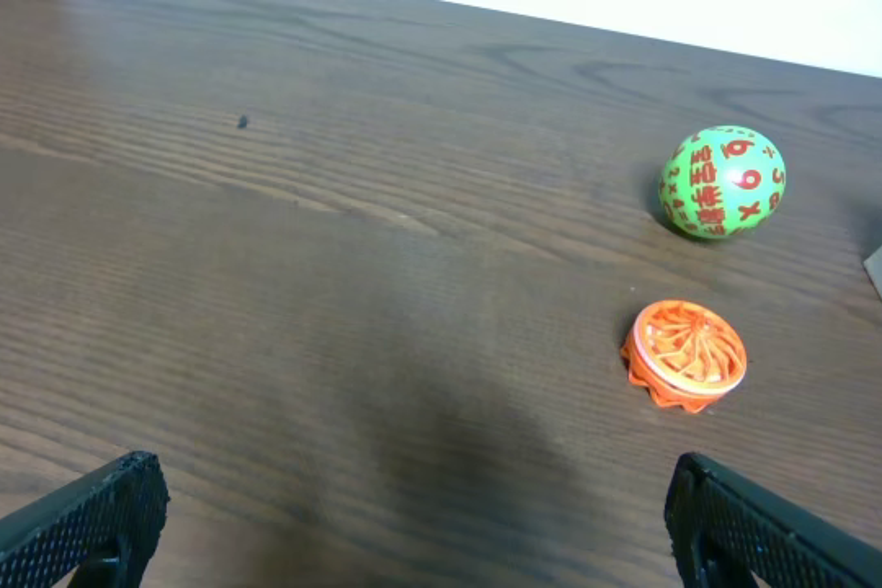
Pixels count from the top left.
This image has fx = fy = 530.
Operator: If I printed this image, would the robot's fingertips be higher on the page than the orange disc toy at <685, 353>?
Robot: No.
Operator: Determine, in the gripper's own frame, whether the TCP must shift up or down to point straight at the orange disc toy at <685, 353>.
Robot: In gripper coordinates, the vertical direction toward the orange disc toy at <685, 353> is down.
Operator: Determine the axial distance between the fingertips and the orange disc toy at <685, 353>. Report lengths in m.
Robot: I'd say 0.136 m.
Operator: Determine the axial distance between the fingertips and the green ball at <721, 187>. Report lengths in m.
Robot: I'd say 0.218 m.
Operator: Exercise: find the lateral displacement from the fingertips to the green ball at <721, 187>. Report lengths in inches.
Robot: Roughly 6.8 in to the right for the green ball at <721, 187>.
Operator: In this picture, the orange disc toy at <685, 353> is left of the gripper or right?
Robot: Right, no doubt.
